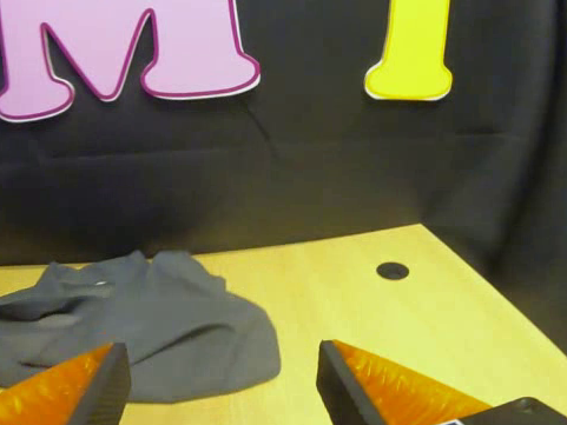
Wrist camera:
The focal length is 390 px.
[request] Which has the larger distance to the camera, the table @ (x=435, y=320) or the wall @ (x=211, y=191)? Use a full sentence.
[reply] Between the table @ (x=435, y=320) and the wall @ (x=211, y=191), the object deeper in the scene is the wall.
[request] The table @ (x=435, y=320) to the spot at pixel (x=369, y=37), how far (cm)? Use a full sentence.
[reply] Measured in 3D, the distance from the table @ (x=435, y=320) to the spot at pixel (x=369, y=37) is 45.7 cm.
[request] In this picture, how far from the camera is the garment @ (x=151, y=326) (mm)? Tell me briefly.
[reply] The camera is separated from the garment @ (x=151, y=326) by 460 mm.
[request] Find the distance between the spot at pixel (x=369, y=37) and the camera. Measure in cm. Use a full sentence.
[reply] The camera is separated from the spot at pixel (x=369, y=37) by 47.6 cm.
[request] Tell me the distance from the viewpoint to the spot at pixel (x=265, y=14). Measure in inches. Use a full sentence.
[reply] Measured from the camera, the spot at pixel (x=265, y=14) is 16.6 in away.
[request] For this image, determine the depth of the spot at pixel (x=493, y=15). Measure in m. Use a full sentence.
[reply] The range from the camera to the spot at pixel (x=493, y=15) is 0.511 m.
